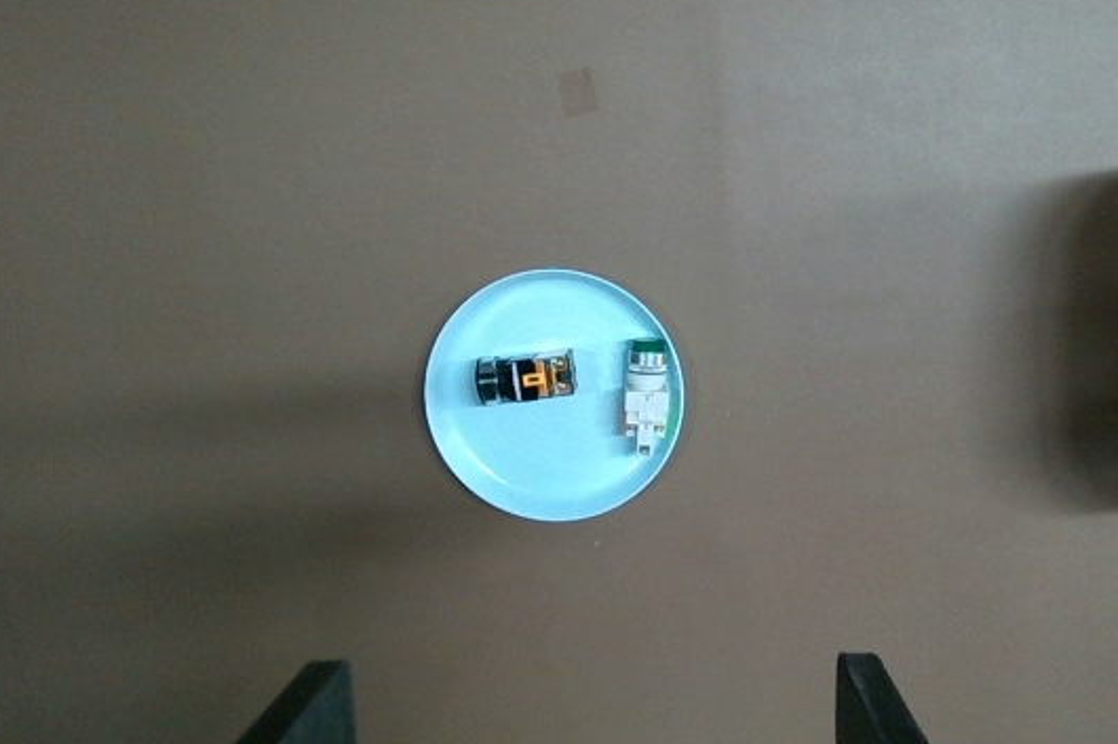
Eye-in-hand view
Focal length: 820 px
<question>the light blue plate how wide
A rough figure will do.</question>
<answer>Around 7 inches.</answer>
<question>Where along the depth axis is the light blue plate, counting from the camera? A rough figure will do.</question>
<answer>Around 24 inches.</answer>
